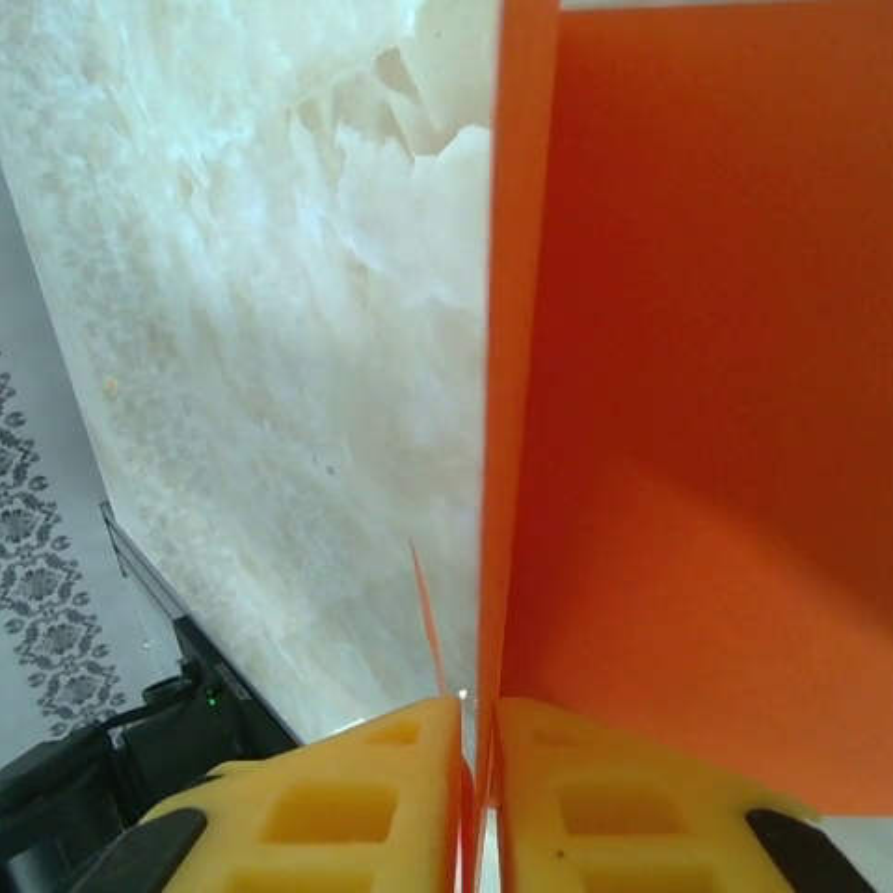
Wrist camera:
The estimated depth of the orange paper @ (791, 566) from the camera is 0.105 meters.
Laterally, the orange paper @ (791, 566) lies away from the gripper tips by 0.045 meters right.
